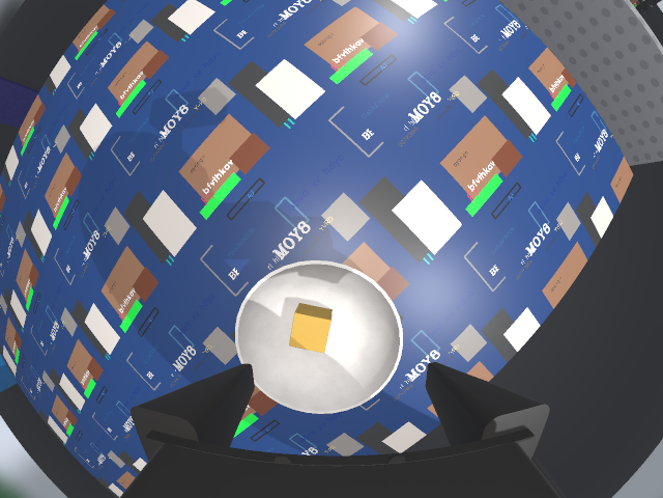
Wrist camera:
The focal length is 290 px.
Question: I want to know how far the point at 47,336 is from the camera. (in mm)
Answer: around 309 mm

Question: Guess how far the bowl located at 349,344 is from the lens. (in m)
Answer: around 0.285 m

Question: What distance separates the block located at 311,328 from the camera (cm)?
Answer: around 25.1 cm

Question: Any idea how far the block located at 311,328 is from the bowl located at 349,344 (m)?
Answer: around 0.057 m

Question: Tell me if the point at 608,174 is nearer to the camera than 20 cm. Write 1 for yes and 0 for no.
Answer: 0

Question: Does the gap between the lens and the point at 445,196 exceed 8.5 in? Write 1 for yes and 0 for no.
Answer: 1

